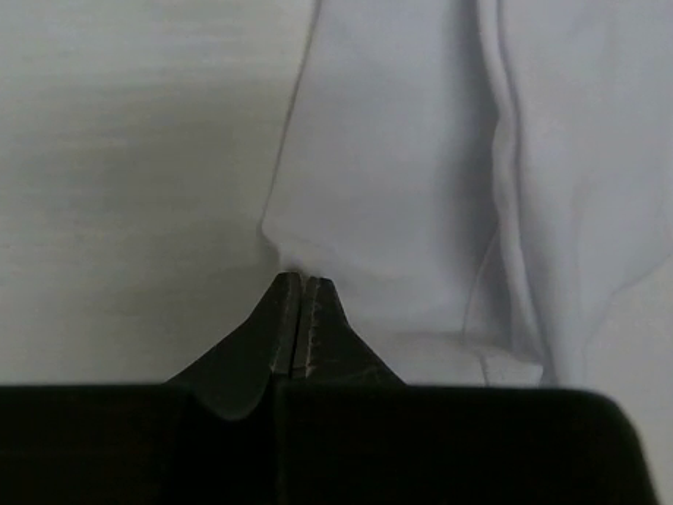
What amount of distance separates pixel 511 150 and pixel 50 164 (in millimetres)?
119

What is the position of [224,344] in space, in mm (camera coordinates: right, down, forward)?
(-19, 15, 98)

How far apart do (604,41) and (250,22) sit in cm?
9.5

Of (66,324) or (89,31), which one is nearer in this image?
(89,31)

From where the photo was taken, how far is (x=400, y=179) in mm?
156

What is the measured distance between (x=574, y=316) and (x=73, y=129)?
15.4 cm

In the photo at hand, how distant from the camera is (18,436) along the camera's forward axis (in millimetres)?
33

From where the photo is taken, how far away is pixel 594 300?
0.189 m

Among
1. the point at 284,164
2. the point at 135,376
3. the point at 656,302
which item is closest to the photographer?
the point at 284,164

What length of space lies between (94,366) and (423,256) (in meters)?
0.100

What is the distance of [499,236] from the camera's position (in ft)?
0.558

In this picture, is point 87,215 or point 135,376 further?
point 135,376

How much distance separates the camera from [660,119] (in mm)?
167

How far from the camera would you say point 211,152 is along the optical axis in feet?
0.478

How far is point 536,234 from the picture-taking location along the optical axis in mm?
166

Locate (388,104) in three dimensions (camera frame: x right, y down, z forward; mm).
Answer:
(13, -38, 147)

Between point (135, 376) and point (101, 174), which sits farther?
point (135, 376)

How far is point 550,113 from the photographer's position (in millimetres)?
154

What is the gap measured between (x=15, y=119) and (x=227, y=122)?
0.050 m

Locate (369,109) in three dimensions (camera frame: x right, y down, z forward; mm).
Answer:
(8, -37, 146)

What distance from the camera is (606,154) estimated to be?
0.545ft

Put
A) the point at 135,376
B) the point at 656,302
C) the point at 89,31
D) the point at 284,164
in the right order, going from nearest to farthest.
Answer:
the point at 89,31 < the point at 284,164 < the point at 135,376 < the point at 656,302

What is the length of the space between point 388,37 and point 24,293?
0.382 ft
